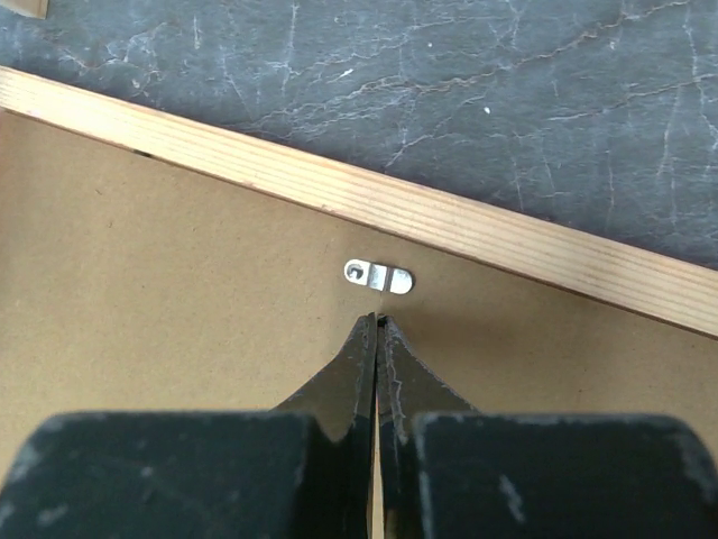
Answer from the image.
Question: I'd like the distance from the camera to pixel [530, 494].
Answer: Pixel [530, 494] sits about 1.2 inches away.

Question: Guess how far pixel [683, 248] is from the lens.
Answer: I'd estimate 5.2 inches.

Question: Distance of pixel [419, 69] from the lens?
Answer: Roughly 6.2 inches.

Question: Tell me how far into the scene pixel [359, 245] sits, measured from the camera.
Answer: 6.3 inches from the camera.

